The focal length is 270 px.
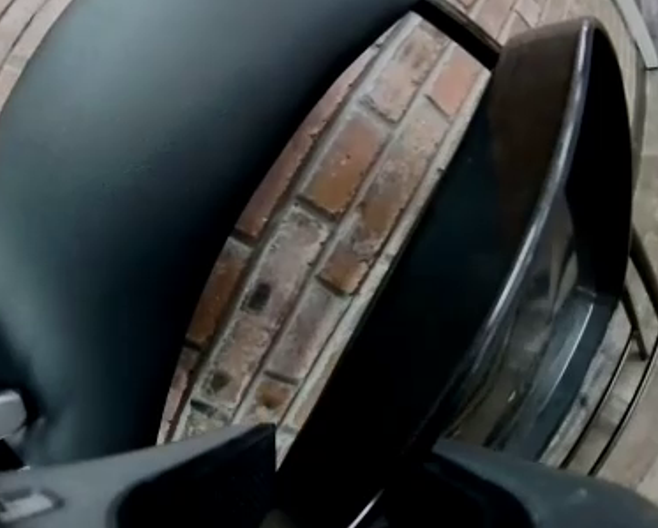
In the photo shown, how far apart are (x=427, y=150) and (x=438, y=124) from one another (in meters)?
0.038

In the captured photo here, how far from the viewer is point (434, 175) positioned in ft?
0.985

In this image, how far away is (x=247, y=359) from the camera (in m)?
0.267

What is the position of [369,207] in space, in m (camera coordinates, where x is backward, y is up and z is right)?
(-0.281, 0.060, 0.043)

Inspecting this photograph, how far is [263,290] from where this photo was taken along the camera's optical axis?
26.1 cm

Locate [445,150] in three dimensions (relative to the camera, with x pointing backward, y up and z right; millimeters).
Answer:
(-299, 137, 137)

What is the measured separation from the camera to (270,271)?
10.25 inches

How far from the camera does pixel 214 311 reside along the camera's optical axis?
249mm

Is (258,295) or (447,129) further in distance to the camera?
(447,129)

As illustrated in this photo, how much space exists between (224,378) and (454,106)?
0.413 meters

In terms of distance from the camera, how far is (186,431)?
0.257 meters

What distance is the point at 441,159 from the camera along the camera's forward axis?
0.982ft

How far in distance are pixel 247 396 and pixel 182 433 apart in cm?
9.5

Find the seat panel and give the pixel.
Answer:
(468, 283)

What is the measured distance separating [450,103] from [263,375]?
387mm

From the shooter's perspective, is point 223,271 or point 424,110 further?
point 424,110

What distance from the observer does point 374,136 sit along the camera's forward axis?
27.0cm
